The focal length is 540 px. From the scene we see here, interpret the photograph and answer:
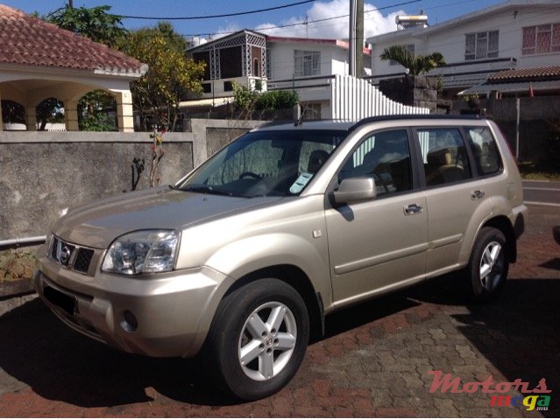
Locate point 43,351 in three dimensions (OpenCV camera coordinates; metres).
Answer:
(-1.91, 1.14, 4.34)

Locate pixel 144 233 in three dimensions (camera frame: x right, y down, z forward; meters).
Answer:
(-0.80, 0.14, 3.18)

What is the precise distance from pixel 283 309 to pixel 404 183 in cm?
162

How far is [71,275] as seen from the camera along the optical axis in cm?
337

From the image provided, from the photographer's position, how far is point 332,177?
3863 millimetres

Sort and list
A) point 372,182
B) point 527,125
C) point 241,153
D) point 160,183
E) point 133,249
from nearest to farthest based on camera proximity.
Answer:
point 133,249
point 372,182
point 241,153
point 160,183
point 527,125

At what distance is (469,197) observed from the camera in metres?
4.85

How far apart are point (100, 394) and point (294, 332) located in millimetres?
1363

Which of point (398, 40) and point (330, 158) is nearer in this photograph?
point (330, 158)

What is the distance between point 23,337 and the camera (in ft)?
15.2

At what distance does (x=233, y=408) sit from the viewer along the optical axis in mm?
3346

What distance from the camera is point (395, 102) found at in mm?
10959

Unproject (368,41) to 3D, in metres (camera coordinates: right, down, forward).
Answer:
(5.92, -11.25, 35.93)

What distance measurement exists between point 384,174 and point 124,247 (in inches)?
84.3

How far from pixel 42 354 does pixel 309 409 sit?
2275 mm

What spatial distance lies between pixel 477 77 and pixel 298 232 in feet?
88.4

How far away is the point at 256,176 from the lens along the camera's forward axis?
4.23 meters

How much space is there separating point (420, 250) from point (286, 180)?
4.25 ft

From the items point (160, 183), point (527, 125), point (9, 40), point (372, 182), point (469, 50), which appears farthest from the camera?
point (469, 50)

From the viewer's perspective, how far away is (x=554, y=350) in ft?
13.7

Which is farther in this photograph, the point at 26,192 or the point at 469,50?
the point at 469,50

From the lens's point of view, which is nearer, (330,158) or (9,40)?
(330,158)

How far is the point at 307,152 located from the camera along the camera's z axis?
13.9 feet
